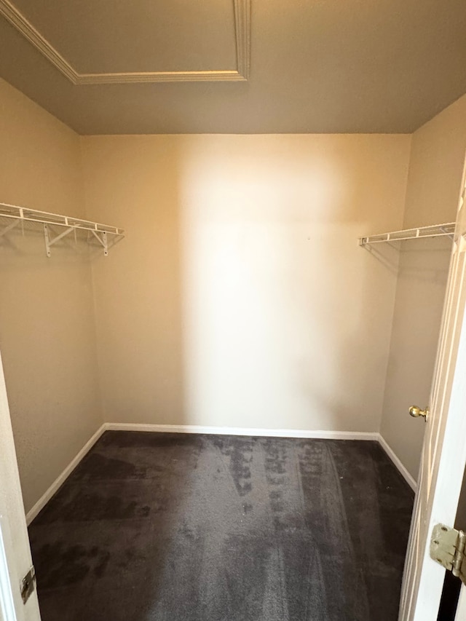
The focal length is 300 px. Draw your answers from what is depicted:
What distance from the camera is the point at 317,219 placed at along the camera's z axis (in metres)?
2.25

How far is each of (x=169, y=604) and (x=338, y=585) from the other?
0.79 metres

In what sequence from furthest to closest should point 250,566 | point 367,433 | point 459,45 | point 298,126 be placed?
1. point 367,433
2. point 298,126
3. point 250,566
4. point 459,45

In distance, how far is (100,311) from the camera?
8.05ft

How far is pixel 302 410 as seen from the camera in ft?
8.32

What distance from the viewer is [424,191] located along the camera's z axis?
6.41 feet

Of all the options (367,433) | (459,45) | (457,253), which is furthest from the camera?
(367,433)

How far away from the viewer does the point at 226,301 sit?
7.84ft

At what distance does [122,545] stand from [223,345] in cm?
139

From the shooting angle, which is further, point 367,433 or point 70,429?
point 367,433

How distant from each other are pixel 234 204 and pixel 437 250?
1372 mm

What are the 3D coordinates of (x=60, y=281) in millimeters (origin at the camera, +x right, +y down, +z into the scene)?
(-1153, -194, 2002)

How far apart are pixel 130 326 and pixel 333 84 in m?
2.09

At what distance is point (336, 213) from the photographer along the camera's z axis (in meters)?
2.23

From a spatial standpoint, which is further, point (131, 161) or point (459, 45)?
point (131, 161)

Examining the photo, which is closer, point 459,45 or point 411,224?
point 459,45

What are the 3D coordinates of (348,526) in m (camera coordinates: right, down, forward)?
(0.66, 1.25, 1.73)

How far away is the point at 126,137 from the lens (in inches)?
87.2

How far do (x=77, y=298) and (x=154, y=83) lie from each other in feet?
4.81

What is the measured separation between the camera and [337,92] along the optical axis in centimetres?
161

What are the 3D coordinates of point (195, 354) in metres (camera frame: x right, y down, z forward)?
(-0.31, 0.37, 2.47)

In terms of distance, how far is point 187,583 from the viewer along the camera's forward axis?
1.42 metres

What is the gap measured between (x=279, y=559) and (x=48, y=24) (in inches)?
102
